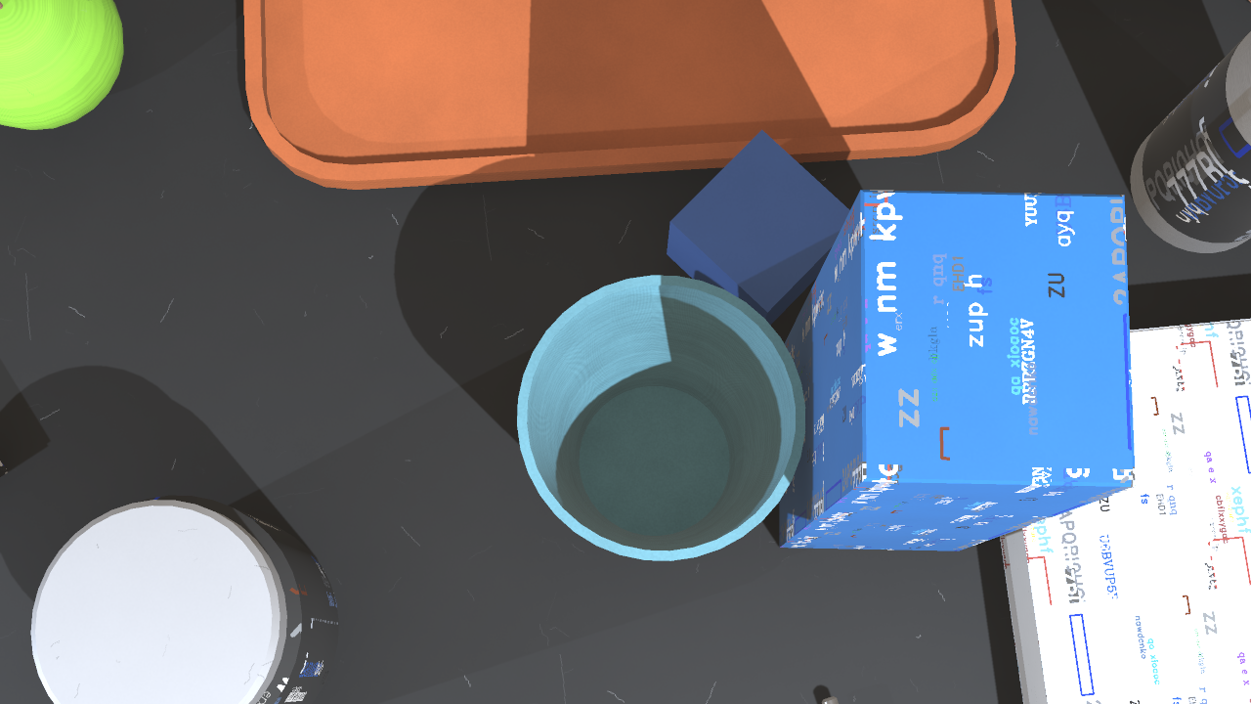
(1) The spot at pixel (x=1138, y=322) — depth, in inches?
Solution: roughly 24.3 inches
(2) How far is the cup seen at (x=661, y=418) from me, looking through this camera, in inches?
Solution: roughly 23.9 inches
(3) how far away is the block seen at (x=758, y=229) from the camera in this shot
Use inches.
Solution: roughly 22.7 inches
